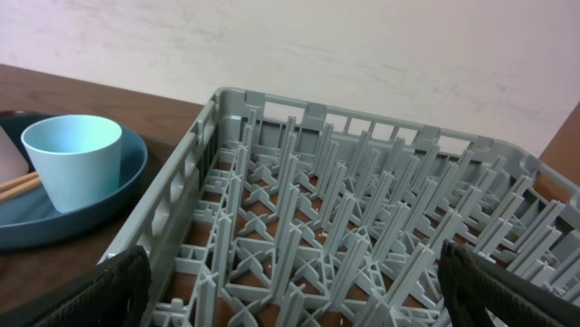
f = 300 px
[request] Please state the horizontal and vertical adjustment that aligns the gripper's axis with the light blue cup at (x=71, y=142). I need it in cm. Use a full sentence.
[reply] To line the gripper up with the light blue cup at (x=71, y=142) in its own frame, it should move 21.8 cm left and 3.2 cm down.
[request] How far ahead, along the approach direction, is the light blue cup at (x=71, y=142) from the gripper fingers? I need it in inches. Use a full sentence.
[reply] The along-axis distance from the fingertips to the light blue cup at (x=71, y=142) works out to 7.9 in.
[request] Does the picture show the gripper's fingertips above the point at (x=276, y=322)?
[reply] Yes.
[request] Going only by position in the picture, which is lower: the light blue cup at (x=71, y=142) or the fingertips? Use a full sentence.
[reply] The fingertips are lower in the picture.
